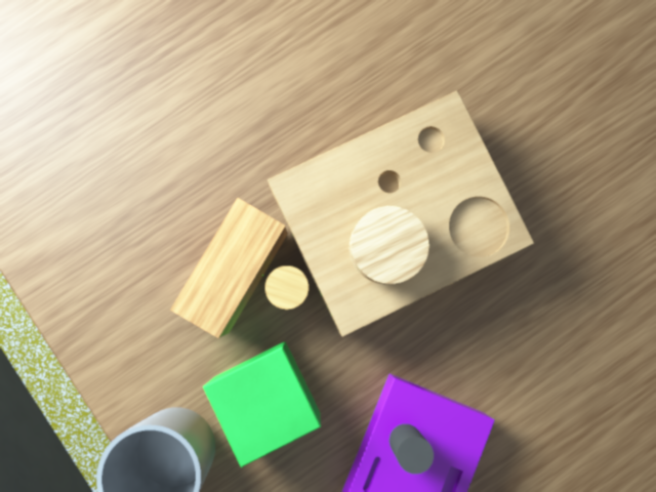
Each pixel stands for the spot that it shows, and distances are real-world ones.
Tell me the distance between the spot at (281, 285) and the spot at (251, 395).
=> 8 cm
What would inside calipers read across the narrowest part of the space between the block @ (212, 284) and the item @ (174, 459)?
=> 6 cm
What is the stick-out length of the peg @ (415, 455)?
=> 4 cm
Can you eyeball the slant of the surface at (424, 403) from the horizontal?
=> 0°
